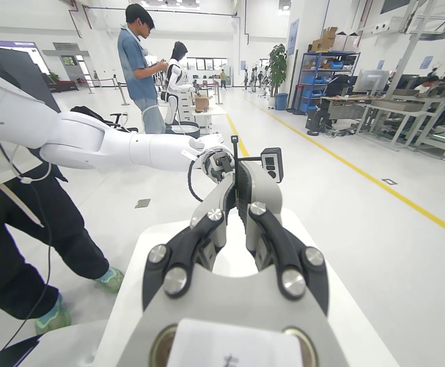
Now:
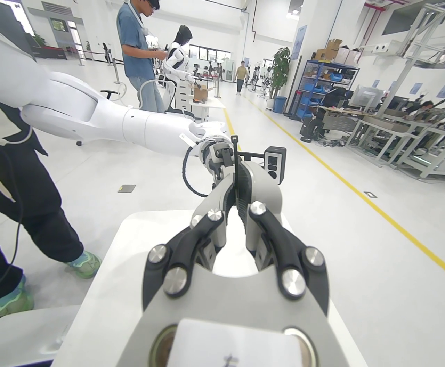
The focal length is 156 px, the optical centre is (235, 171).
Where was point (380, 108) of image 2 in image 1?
[388, 89]
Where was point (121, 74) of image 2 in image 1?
[127, 96]
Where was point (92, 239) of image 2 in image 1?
[116, 255]
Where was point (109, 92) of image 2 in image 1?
[117, 115]
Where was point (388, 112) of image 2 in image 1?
[397, 92]
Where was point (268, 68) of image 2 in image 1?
[265, 67]
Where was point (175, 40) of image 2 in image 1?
[172, 56]
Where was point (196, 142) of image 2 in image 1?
[197, 155]
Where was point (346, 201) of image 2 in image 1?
[363, 191]
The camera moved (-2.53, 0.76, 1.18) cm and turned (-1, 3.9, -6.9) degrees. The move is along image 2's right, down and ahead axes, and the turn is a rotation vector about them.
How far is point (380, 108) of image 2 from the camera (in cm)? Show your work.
Match in image 1: (388, 89)
Lens distortion: small
Corrected for the turn = (388, 89) rotated by (1, -3.9, 6.9) degrees = (378, 108)
Disparity in x = 378 - 380 = -2 px, too small to triangulate
Depth ≈ 323.5 cm
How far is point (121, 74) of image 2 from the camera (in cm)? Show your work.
Match in image 1: (127, 96)
Lens distortion: small
Corrected for the turn = (127, 96) rotated by (1, -3.9, 6.9) degrees = (120, 75)
Disparity in x = 120 - 121 = -1 px, too small to triangulate
Depth ≈ 512.1 cm
